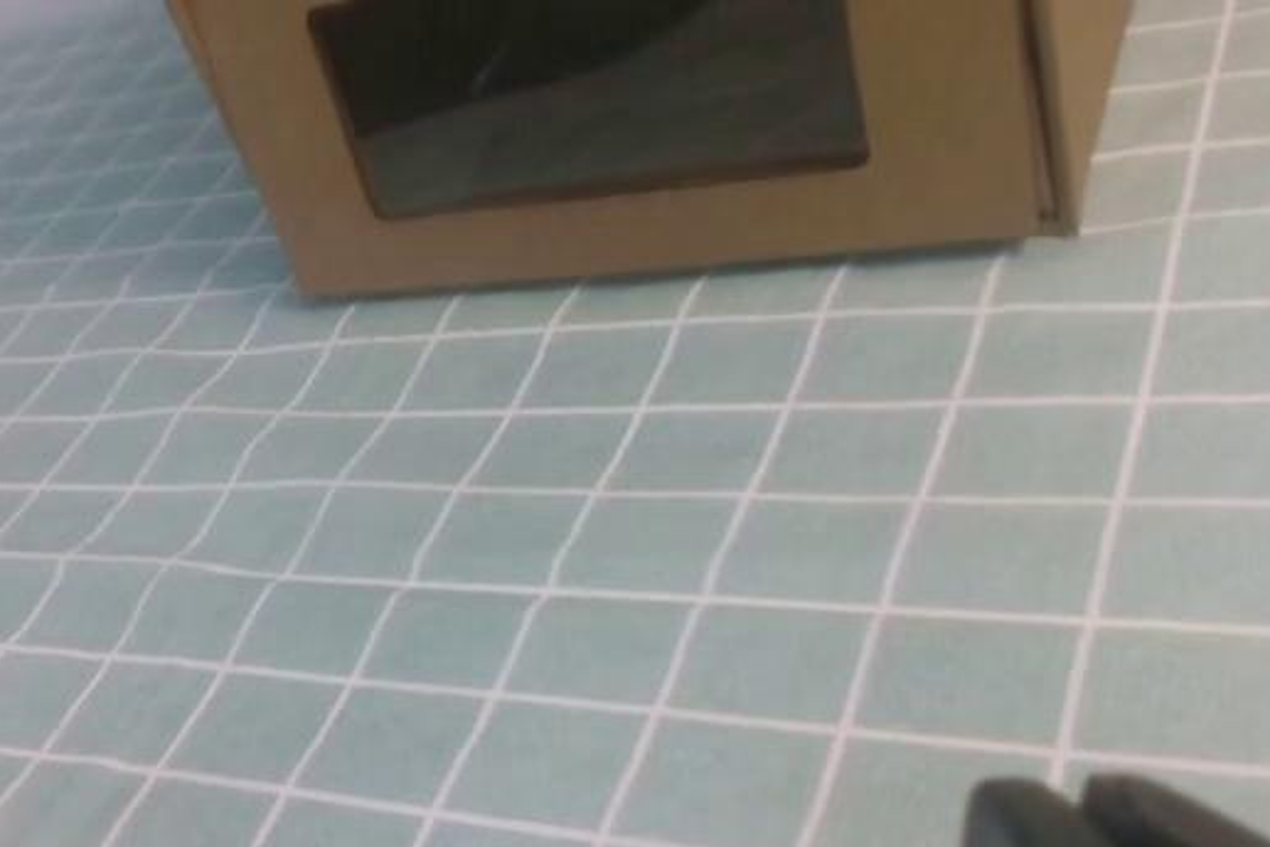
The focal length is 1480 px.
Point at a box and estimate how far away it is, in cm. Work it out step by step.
Location: (427, 141)
Edge pixels: (239, 147), (1091, 147)
Apparent size = 1091 - 239 = 852 px
Physical size: about 28.9 cm
Depth = focal length * physical size / apparent size = 1480 * 28.9 / 852 = 50.2 cm
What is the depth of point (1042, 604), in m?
0.356
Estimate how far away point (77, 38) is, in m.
0.978
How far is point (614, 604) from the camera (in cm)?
40.9
